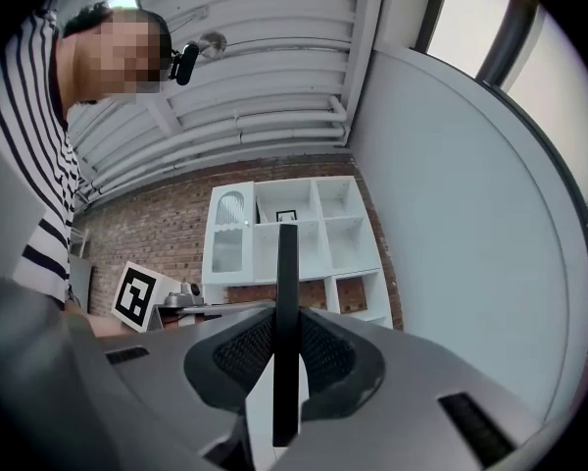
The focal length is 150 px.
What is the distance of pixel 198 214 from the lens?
3.898 ft

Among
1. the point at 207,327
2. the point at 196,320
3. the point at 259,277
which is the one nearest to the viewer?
the point at 207,327

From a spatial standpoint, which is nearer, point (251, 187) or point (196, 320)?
point (196, 320)

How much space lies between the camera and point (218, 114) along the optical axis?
3.754 feet

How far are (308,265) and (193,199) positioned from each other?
4.041 ft

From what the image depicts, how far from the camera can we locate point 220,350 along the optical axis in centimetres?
5.1

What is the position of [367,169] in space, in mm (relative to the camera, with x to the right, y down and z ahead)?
(696, -618, 1246)

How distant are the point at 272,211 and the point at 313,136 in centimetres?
82.8

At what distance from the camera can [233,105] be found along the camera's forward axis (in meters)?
1.112

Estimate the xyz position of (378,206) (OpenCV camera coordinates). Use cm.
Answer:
(73.2, -24.8, 117.6)

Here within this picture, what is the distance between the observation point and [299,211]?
1.114 m

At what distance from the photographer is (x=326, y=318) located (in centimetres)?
8.3

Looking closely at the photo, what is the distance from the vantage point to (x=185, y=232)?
1126 millimetres

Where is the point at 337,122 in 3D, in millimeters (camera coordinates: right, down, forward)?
(435, -1107, 1218)

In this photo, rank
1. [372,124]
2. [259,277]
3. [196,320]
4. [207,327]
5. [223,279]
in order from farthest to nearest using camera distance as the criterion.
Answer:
[372,124] → [259,277] → [223,279] → [196,320] → [207,327]

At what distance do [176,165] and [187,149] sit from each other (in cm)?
26.2

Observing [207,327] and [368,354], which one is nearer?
[368,354]

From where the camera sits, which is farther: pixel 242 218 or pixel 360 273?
pixel 242 218

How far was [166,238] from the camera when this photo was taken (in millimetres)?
1099

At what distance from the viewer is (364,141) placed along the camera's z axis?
1.208m

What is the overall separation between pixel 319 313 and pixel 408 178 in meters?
1.091

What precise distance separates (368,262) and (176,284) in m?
0.923

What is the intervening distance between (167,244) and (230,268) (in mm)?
887
